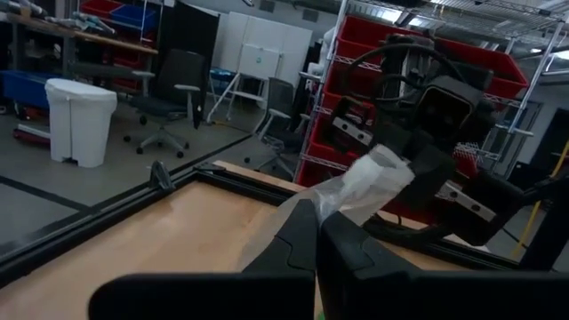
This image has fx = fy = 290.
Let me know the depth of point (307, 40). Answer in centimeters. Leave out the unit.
467.2
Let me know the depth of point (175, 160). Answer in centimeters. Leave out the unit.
293.9
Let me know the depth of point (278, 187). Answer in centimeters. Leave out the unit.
70.3
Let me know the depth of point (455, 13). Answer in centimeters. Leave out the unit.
294.9
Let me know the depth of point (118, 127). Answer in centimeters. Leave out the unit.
346.4
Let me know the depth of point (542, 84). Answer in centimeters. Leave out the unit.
470.6
